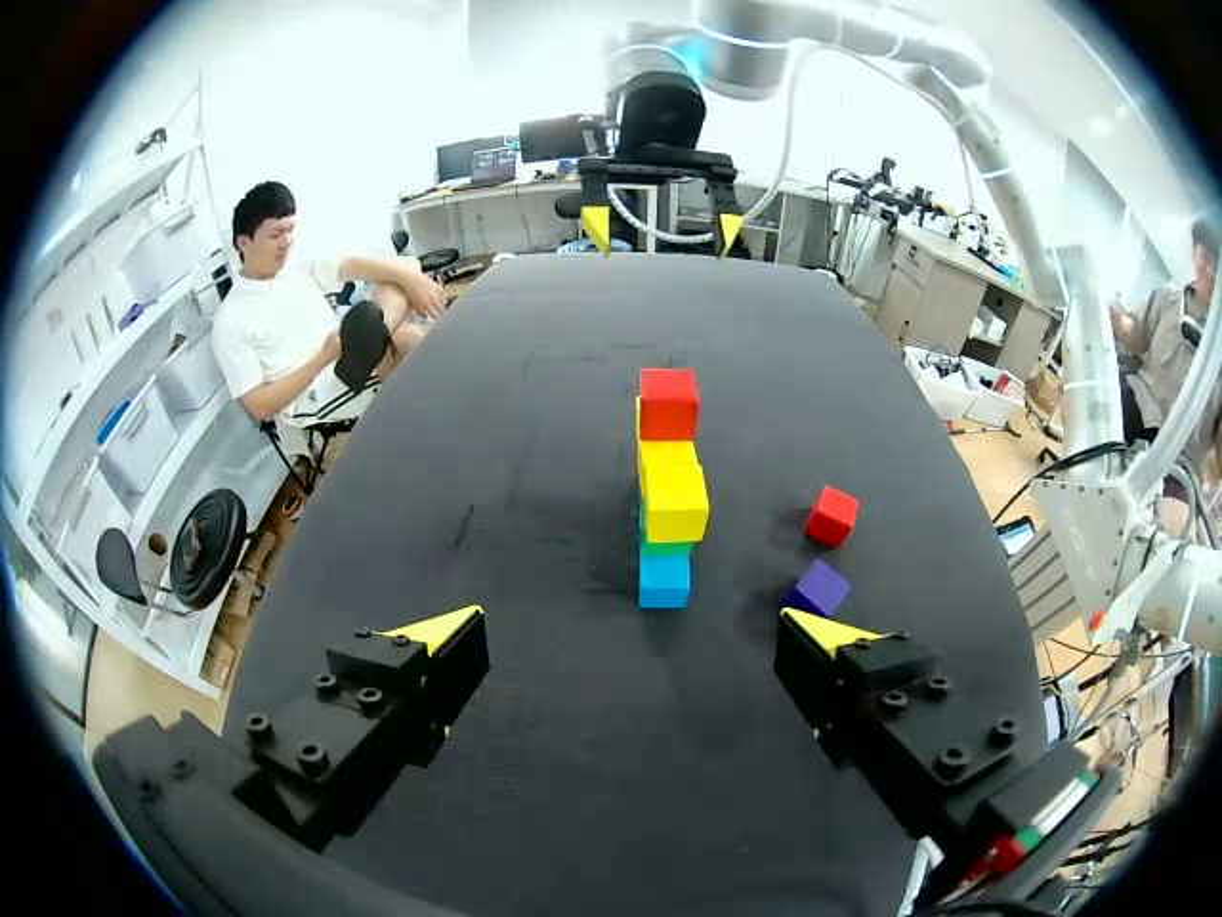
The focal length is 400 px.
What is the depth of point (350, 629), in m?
0.224
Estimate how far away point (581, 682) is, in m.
0.217
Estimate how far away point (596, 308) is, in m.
0.534
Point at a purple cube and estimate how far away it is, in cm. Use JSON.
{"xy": [821, 591], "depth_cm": 22.4}
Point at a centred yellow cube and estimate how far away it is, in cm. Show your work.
Pixel: (676, 495)
Edges: (676, 465), (676, 541)
Span in pixels = 541 − 465 = 76 px
Actual span ≈ 4.0 cm
Distance from the camera = focal length × actual span ÷ span in pixels = 400 × 4.0 ÷ 76 = 21.1 cm
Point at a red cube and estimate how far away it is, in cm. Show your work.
Pixel: (669, 390)
Edges: (669, 369), (669, 440)
Span in pixels = 440 − 369 = 71 px
Actual span ≈ 4.0 cm
Distance from the camera = focal length × actual span ÷ span in pixels = 400 × 4.0 ÷ 71 = 22.5 cm
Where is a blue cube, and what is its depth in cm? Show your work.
Pixel: (663, 572)
Edges: (640, 579), (690, 579)
Span in pixels = 690 − 640 = 50 px
Actual span ≈ 3.0 cm
Distance from the camera = focal length × actual span ÷ span in pixels = 400 × 3.0 ÷ 50 = 24.0 cm
